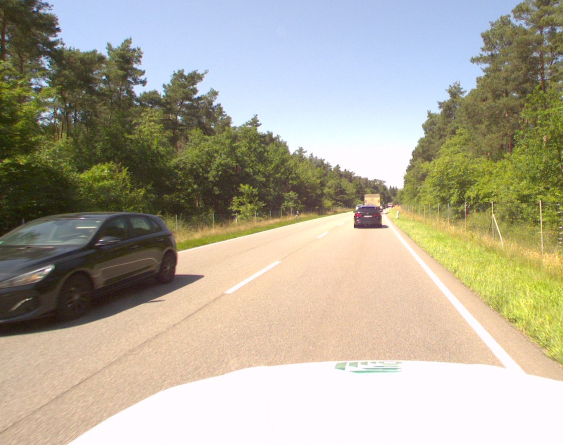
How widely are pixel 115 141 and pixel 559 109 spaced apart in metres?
31.8

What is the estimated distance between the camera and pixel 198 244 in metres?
10.7

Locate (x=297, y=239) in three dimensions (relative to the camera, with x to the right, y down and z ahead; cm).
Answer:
(84, 77, 1898)

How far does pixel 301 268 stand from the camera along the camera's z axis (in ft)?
33.9

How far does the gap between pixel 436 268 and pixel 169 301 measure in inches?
226

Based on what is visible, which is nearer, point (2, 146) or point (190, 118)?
point (2, 146)

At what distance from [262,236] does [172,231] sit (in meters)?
12.4

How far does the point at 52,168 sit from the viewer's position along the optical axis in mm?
20776

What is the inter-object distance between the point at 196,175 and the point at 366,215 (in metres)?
22.0

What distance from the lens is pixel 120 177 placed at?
2691 centimetres

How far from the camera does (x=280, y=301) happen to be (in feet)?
22.6

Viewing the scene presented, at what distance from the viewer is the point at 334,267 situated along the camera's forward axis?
10261 millimetres

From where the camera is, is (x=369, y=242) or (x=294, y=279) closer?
(x=294, y=279)

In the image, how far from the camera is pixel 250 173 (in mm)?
47750

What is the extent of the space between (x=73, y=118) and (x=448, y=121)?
51243 mm

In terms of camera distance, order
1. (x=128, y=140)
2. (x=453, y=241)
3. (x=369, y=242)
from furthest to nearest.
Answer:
(x=128, y=140)
(x=369, y=242)
(x=453, y=241)

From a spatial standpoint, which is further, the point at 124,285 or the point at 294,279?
the point at 294,279

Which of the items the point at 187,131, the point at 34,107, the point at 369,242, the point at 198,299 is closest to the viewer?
the point at 198,299

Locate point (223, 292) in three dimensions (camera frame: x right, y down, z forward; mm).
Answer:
(-928, 1184, 7607)

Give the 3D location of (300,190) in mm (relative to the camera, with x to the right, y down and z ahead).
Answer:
(3400, -5010, 66085)

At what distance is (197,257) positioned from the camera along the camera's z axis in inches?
411

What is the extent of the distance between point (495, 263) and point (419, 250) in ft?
11.7

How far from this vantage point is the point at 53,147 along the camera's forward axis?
21.6 metres
